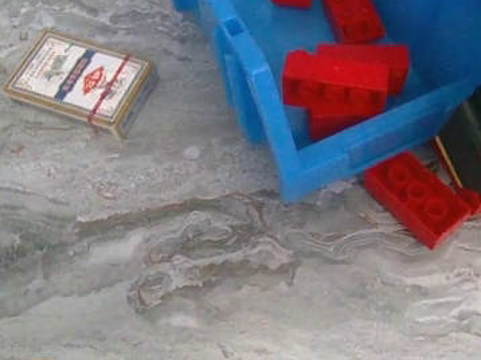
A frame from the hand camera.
From the camera's view, which side of the red lego at <417, 196> should I push, left or right, to slide it toward the small card at <79, 78>?
[A] right [B] left
A
A curtain drawn sideways across the camera's view hides the red lego at <417, 196> sooner than the small card at <79, 78>. Was it drawn from the left or right?
[A] left [B] right
B
Reading the photo as a north-up map, which of the small card at <79, 78> or the red lego at <417, 196> would you reach first when walking in from its southern edge?
[A] the small card [B] the red lego
B
